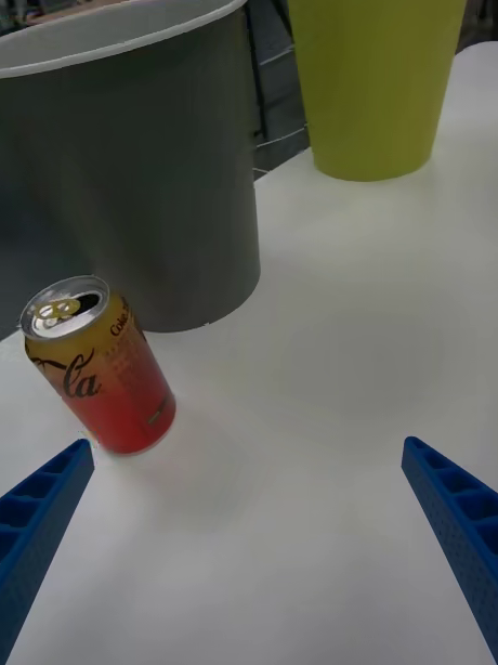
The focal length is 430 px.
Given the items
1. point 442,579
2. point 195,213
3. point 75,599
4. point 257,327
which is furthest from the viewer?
point 257,327

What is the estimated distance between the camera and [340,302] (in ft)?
1.287

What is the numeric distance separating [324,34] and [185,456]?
428 mm

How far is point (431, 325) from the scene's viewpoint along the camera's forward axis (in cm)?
35.4

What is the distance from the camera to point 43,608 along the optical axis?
0.252 meters

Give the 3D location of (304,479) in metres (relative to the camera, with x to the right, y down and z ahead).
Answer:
(0.037, 0.097, 0.280)

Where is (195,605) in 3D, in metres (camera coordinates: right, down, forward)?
(-0.030, 0.154, 0.239)

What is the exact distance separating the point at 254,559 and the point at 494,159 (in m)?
0.536

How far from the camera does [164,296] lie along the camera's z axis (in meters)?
0.367

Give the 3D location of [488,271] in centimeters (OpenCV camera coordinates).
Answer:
(22.0, -5.6, 38.7)

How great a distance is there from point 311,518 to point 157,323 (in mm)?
219

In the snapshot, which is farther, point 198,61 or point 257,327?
point 257,327

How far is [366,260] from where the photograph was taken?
428 millimetres

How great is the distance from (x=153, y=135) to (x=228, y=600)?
28.1 cm

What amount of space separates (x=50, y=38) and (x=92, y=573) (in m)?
0.416

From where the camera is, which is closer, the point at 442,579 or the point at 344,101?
the point at 442,579

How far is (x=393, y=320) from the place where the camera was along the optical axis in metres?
0.366

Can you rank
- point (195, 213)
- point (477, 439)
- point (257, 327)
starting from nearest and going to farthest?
1. point (477, 439)
2. point (195, 213)
3. point (257, 327)

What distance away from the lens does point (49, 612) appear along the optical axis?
25.0 cm

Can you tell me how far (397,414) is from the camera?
302 millimetres

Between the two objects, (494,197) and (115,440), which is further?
(494,197)

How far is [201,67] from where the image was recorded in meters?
0.257

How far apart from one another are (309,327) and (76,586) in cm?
25.3
